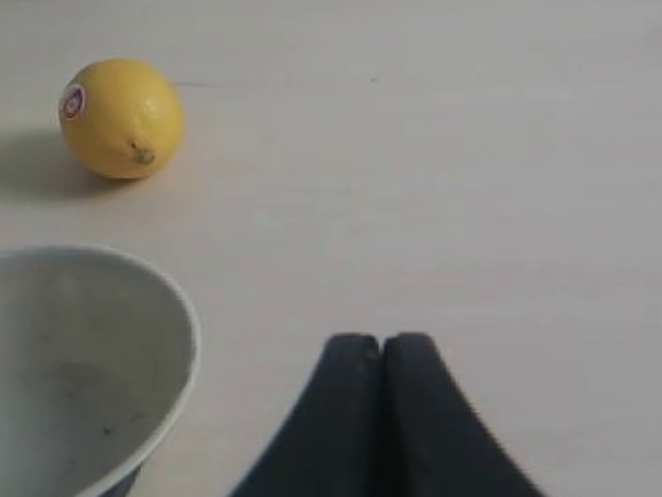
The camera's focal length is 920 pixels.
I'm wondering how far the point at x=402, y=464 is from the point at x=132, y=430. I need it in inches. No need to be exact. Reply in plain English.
10 inches
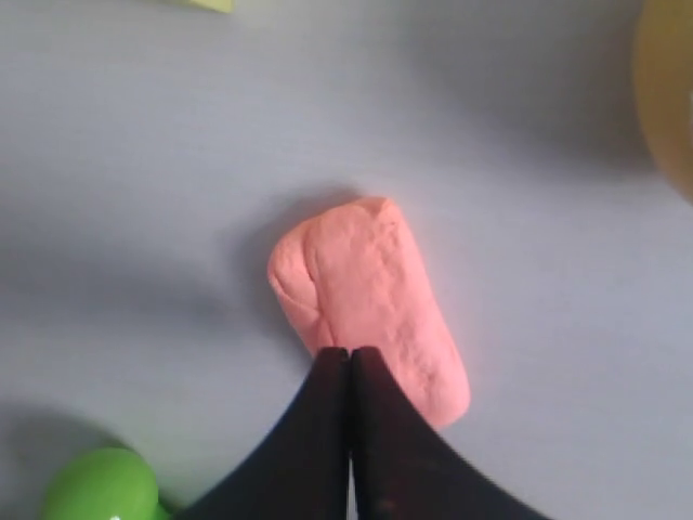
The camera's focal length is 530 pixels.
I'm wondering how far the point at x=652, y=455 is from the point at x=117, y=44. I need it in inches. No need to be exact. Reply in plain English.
7 inches
